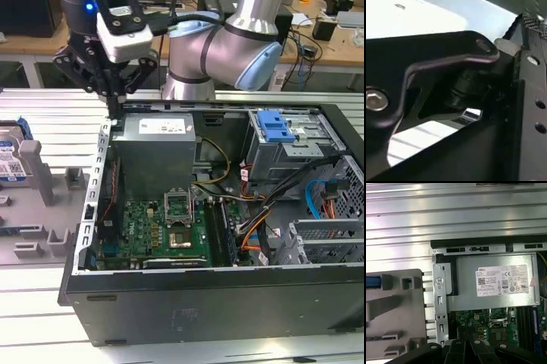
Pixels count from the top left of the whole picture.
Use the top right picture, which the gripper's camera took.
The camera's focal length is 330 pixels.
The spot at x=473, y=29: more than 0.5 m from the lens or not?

no

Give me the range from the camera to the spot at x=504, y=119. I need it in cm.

9.2 cm

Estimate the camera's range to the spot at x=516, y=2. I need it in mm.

219 mm

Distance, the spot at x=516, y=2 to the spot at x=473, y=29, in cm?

3.6 cm

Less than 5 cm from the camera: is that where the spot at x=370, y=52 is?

no

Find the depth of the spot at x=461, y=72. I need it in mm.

105 mm

